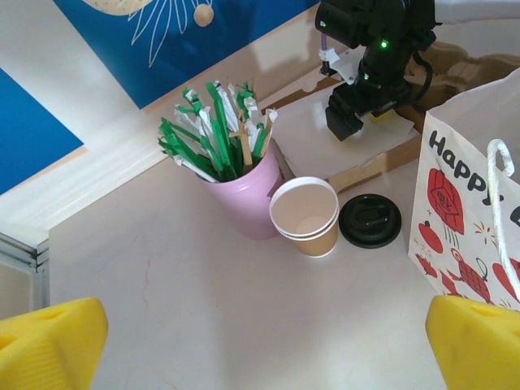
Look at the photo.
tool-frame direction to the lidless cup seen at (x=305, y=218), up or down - Down.
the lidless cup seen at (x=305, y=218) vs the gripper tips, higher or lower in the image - Higher.
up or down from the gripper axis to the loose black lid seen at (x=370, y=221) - Down.
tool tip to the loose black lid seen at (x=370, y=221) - 39.6 centimeters.
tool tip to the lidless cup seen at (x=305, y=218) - 31.9 centimeters.
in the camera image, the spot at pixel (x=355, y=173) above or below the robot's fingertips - Above.
